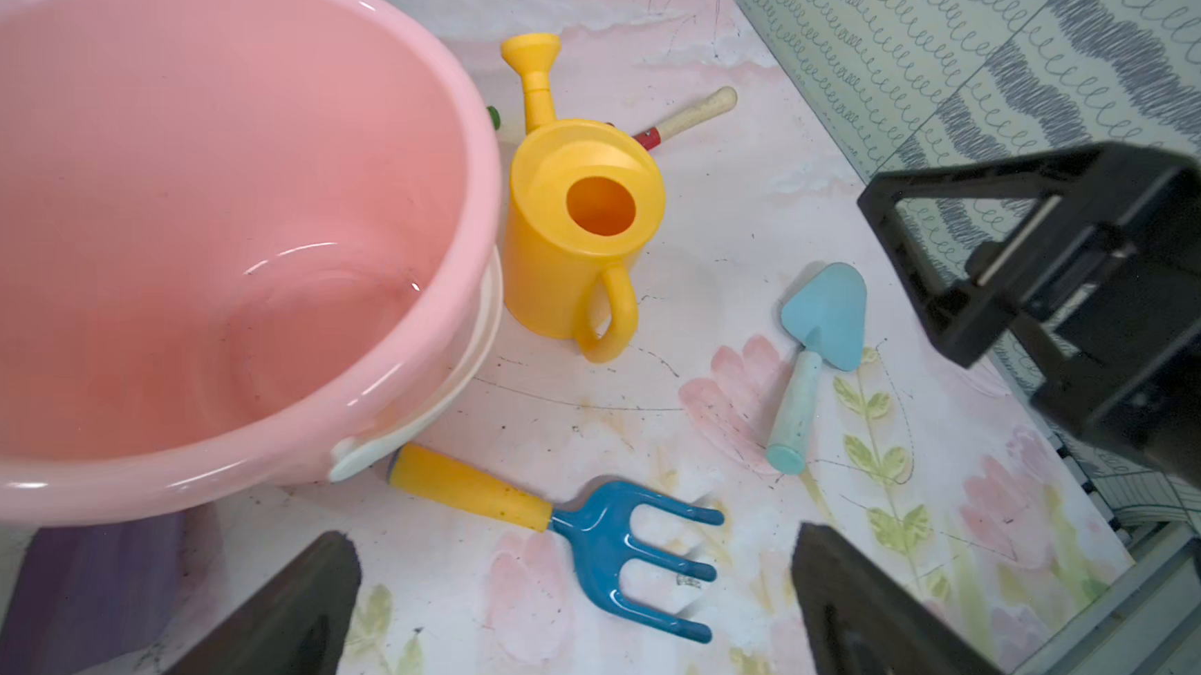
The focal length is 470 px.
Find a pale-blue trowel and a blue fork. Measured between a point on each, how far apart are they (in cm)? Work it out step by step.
Pale-blue trowel: at (826, 309), depth: about 40.6 cm
Blue fork: at (434, 477), depth: about 28.1 cm
Difference in the image plane: about 31.7 cm
Depth difference = 40.6 - 28.1 = 12.5 cm
Straight-line distance = sqrt(difference in the image plane^2 + depth difference^2) = sqrt(31.7^2 + 12.5^2) = 34.1 cm
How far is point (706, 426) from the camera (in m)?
0.352
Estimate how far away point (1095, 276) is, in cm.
12.8
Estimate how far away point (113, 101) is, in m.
0.211
